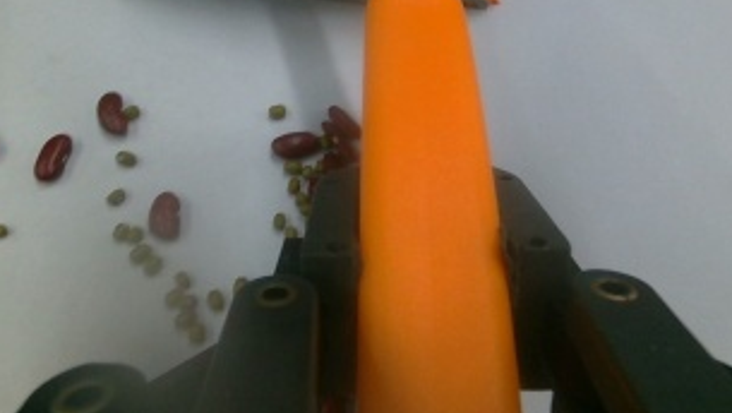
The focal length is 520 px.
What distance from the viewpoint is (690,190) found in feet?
0.564

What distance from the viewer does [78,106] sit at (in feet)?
0.555

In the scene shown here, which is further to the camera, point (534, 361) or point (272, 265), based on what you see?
point (272, 265)

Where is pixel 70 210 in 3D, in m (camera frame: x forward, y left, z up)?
(0.151, 0.086, -0.001)

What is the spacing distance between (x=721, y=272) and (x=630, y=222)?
0.097ft

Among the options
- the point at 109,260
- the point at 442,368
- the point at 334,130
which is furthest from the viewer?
the point at 334,130

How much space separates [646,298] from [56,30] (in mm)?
204

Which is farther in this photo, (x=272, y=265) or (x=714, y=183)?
(x=714, y=183)

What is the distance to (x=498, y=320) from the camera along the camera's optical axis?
7.4 cm

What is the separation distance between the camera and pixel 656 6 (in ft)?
0.714

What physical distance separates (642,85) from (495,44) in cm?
5.7

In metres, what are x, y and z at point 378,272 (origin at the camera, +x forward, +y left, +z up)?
(0.079, -0.002, -0.010)

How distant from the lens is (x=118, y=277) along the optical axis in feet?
0.469

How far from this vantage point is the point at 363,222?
0.086 m

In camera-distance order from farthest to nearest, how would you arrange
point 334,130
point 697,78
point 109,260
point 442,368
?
point 697,78 → point 334,130 → point 109,260 → point 442,368

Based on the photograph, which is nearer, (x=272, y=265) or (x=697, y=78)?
(x=272, y=265)

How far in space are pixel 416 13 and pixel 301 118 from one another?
0.311 feet

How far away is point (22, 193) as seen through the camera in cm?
15.3

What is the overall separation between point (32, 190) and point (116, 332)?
0.053 m

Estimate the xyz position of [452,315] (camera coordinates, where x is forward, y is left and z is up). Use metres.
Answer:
(0.073, -0.012, -0.015)

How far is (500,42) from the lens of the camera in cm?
19.9

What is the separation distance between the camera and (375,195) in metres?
0.085

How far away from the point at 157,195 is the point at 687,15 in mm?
222
